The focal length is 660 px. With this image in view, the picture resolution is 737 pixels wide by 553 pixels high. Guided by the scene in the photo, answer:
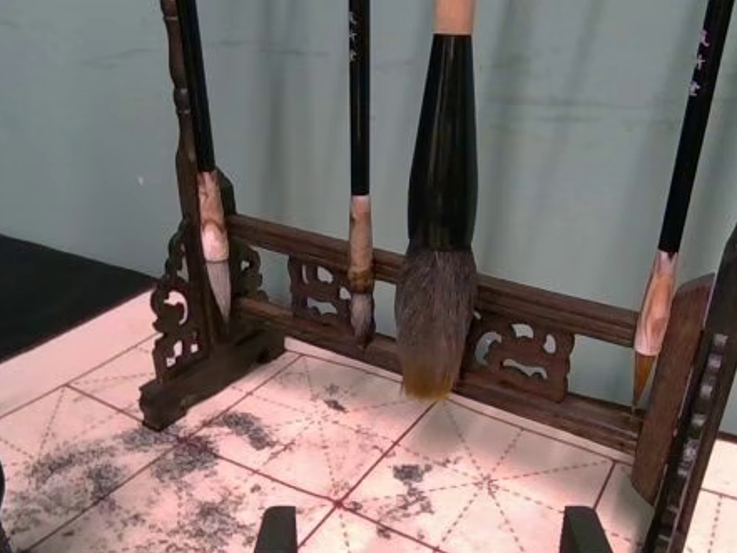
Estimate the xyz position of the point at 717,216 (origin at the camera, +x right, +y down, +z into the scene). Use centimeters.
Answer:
(17.0, -2.9, 31.4)

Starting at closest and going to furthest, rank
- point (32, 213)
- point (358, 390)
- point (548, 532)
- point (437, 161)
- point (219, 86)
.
point (437, 161), point (548, 532), point (358, 390), point (219, 86), point (32, 213)

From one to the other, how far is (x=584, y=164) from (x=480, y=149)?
58 mm

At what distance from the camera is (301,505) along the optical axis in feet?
0.96

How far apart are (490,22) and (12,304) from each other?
0.39 m

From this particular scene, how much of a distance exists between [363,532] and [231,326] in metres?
0.13

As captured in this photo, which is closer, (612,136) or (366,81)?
(366,81)

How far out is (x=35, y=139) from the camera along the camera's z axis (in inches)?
22.46

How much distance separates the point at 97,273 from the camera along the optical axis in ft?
1.77

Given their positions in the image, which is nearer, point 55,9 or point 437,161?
point 437,161

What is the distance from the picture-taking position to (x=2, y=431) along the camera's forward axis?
1.156ft

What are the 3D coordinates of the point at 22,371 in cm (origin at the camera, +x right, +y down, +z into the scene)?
(-21.1, 5.9, 40.7)

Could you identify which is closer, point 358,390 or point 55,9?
point 358,390

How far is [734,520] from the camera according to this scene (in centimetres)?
27.7

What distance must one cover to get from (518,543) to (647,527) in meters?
0.06

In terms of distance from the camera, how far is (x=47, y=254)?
0.58 metres

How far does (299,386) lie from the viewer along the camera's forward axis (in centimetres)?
38.4

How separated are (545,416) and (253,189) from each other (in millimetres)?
277

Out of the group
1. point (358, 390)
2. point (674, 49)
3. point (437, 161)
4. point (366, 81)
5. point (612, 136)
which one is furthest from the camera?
point (358, 390)

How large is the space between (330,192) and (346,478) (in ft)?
0.64

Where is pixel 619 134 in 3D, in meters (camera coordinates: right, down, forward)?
(0.125, -0.071, 0.327)

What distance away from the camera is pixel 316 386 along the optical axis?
0.38m

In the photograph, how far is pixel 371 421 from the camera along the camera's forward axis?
1.149ft
